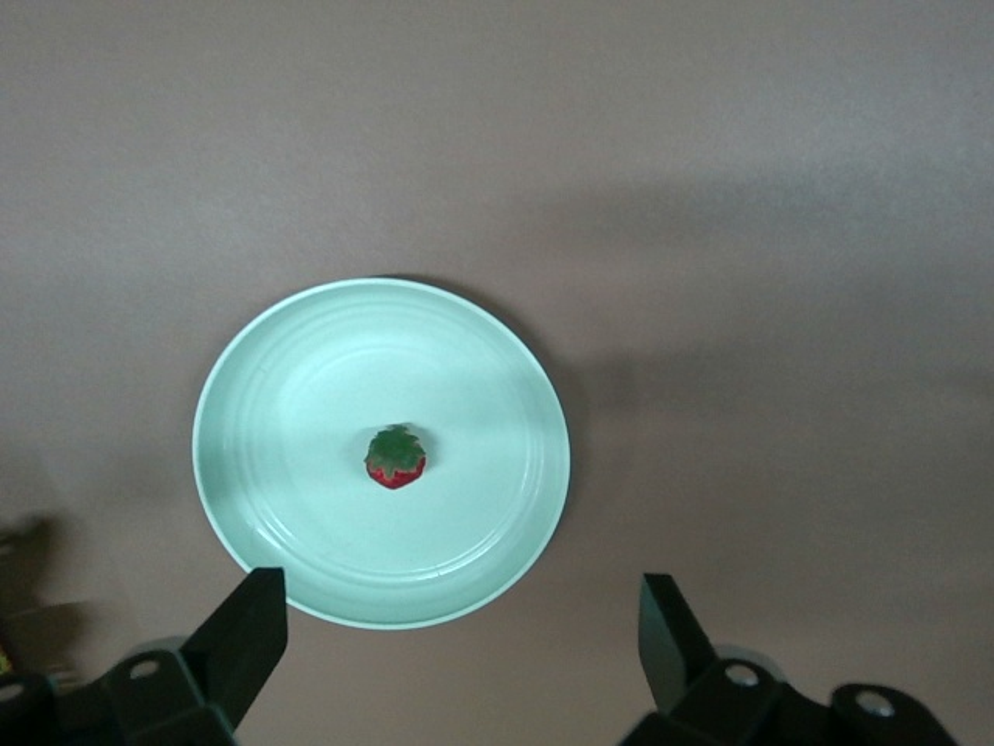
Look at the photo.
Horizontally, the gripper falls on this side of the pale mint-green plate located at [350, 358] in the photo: right
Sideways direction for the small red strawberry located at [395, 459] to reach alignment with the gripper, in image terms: right.
